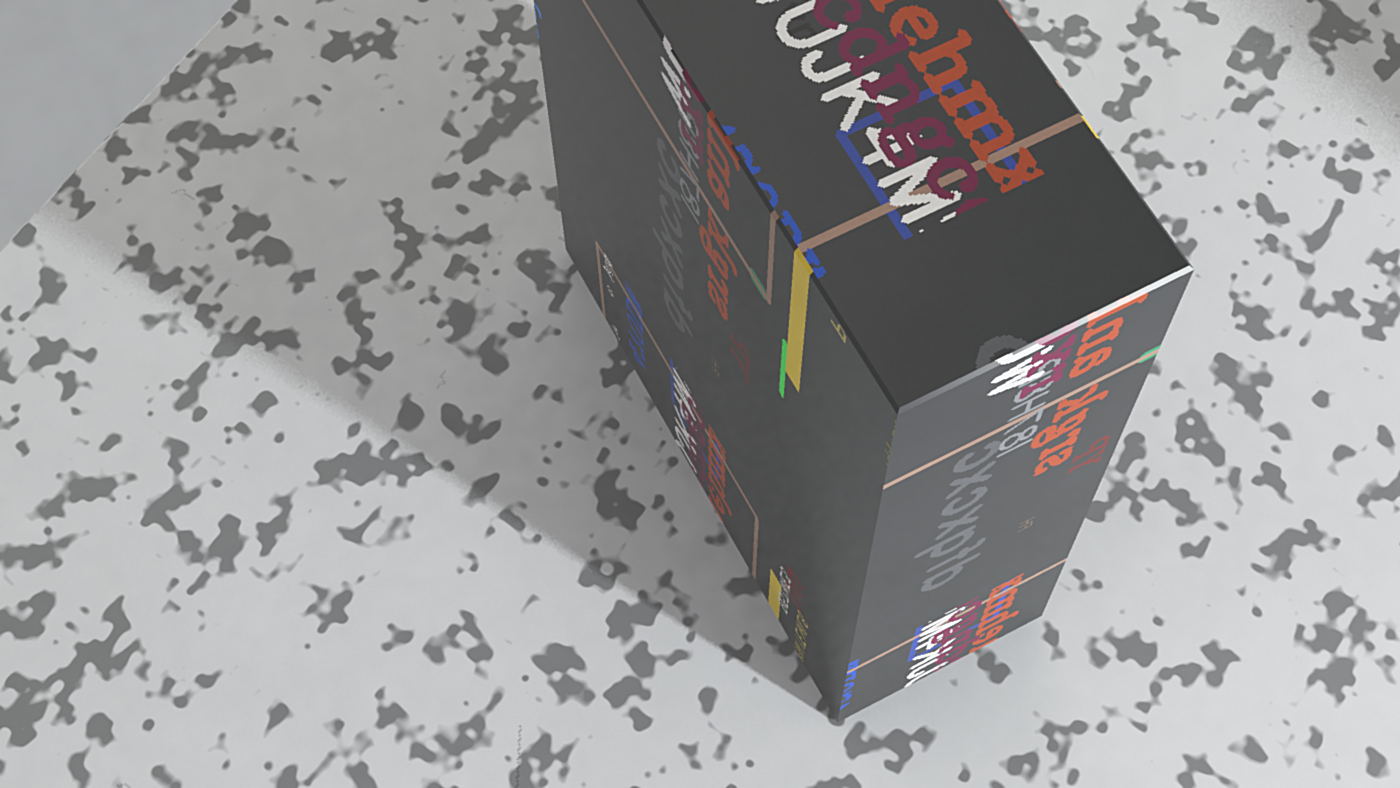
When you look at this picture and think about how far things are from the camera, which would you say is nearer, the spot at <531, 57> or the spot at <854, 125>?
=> the spot at <854, 125>
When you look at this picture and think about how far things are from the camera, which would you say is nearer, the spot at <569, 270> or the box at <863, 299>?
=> the box at <863, 299>
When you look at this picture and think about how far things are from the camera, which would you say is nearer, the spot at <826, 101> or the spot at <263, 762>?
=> the spot at <826, 101>
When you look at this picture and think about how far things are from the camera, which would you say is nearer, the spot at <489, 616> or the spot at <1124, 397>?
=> the spot at <1124, 397>
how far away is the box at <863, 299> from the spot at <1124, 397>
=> about 3 inches
